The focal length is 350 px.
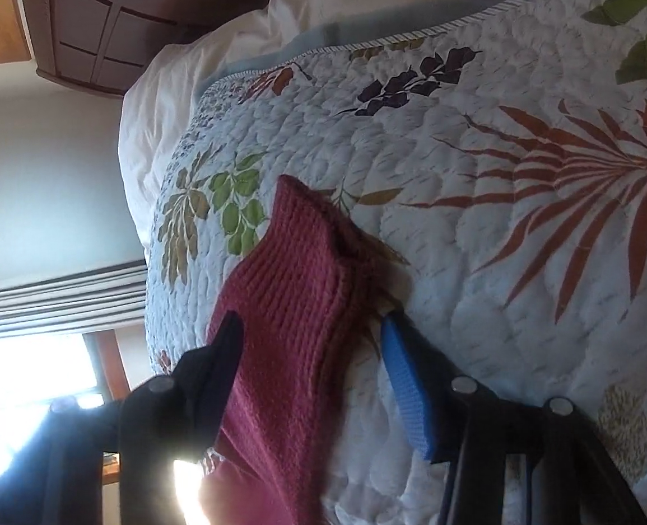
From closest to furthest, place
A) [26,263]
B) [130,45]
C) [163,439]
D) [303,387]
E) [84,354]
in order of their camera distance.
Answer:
[163,439], [303,387], [130,45], [26,263], [84,354]

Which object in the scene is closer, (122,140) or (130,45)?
(130,45)

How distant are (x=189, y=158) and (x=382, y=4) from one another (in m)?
0.250

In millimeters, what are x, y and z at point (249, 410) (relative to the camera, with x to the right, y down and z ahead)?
(-43, 88, 187)

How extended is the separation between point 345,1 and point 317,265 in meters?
0.293

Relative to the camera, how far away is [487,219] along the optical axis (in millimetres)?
100

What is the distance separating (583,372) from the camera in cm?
6.6

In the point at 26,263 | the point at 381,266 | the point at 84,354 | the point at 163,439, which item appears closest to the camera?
the point at 163,439

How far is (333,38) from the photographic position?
28.4 cm

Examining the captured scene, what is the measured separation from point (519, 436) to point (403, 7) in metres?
0.300

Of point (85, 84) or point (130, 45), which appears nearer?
point (130, 45)

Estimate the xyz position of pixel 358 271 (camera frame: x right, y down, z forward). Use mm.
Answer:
(12, 3, 123)

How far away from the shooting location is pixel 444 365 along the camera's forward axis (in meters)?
0.091

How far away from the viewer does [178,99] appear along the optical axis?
1.818 ft

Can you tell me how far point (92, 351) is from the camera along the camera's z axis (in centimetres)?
177.3

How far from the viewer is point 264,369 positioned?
170 mm

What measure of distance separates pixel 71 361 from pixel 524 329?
8.081 feet

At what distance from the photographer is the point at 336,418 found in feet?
0.456

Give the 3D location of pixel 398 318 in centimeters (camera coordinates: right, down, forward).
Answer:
(2.5, 1.9, 11.2)

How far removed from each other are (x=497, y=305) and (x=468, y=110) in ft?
0.325

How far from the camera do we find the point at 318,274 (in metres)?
0.136

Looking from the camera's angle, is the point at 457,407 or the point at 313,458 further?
the point at 313,458

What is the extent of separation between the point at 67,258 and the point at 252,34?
166.5 centimetres
